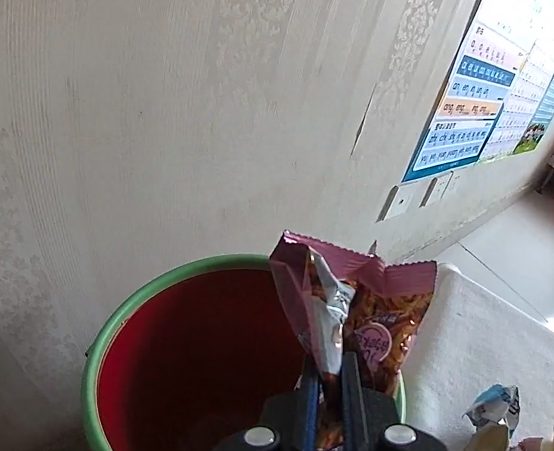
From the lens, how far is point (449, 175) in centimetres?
83.3

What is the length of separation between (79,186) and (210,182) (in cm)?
14.6

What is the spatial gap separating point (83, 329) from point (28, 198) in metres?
0.191

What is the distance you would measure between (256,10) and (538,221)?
77.12 inches

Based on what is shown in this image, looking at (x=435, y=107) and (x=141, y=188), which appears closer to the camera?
(x=141, y=188)

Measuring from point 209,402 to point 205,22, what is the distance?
0.372m

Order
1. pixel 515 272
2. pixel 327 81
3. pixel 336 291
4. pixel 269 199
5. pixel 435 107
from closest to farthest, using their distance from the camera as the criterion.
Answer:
1. pixel 336 291
2. pixel 327 81
3. pixel 269 199
4. pixel 435 107
5. pixel 515 272

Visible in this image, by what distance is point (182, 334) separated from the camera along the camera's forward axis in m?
0.333

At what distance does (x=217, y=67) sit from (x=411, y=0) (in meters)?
0.276

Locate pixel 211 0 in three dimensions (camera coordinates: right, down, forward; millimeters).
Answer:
(-61, -190, 264)

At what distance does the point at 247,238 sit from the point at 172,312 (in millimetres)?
198

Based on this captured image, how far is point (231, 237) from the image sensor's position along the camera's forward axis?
473 mm

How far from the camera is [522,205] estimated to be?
172.2 cm

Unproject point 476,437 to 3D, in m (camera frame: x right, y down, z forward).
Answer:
(0.151, 0.162, 0.218)

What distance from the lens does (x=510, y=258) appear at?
4.216ft

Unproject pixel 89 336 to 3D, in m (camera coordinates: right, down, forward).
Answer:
(-0.237, 0.127, 0.398)

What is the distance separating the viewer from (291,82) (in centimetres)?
37.7

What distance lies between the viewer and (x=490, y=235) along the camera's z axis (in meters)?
1.379

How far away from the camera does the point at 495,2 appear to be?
1.586 ft

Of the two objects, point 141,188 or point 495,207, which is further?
point 495,207

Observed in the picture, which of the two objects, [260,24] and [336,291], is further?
[260,24]

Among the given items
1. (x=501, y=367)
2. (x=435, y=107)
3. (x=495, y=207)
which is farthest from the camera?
(x=495, y=207)

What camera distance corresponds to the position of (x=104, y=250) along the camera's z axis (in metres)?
0.351
